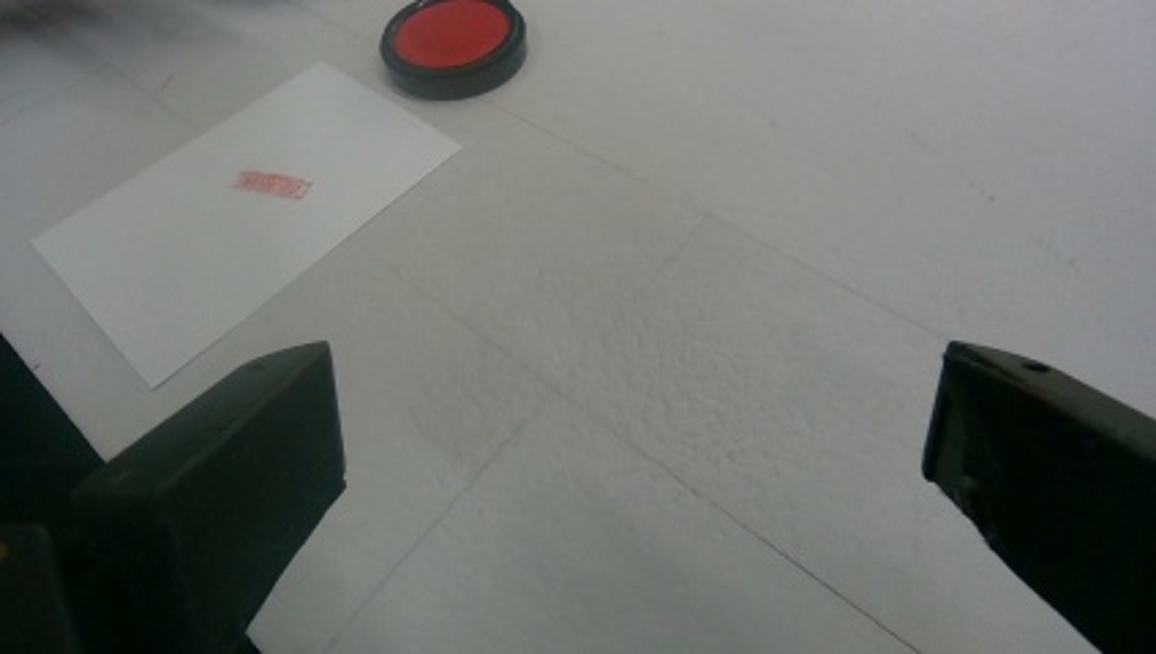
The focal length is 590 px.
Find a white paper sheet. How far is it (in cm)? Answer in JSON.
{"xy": [197, 238], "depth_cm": 23.7}
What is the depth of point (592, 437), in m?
0.185
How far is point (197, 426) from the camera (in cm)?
6.6
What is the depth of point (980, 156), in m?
0.236
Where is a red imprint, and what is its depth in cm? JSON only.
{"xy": [287, 186], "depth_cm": 25.0}
